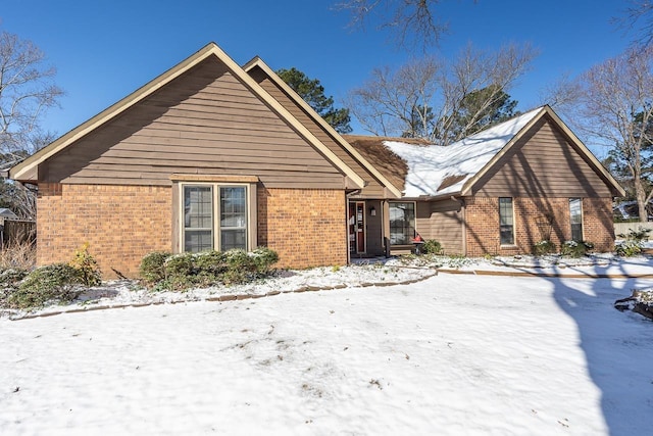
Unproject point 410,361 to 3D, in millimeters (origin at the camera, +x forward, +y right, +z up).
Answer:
(3896, 931, -1591)

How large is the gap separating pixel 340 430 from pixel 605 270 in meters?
11.0

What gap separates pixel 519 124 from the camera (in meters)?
15.2

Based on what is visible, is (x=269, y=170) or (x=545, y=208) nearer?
(x=269, y=170)

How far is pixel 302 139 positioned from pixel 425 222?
26.8 feet

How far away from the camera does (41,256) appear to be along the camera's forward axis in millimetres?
7801

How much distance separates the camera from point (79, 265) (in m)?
7.25

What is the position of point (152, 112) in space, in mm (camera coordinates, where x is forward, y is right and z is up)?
(8617, -4256, 2571)

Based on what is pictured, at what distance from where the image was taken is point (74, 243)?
316 inches

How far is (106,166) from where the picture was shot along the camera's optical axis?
8.27 meters

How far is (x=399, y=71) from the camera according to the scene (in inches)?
1326

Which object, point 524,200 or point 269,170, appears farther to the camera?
point 524,200

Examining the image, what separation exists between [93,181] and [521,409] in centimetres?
909

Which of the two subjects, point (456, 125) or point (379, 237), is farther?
point (456, 125)

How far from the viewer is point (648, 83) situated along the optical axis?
26.1 metres

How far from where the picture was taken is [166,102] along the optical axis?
28.7 feet

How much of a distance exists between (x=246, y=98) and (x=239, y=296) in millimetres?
5419

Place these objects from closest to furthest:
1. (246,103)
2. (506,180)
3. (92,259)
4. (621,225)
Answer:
(92,259)
(246,103)
(506,180)
(621,225)

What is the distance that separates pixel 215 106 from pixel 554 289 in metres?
9.17

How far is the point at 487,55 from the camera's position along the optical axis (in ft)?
104

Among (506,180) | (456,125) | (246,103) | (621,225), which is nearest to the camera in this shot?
(246,103)

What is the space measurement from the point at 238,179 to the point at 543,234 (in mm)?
12617

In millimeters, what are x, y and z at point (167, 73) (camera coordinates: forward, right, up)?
(8648, -3895, 3557)
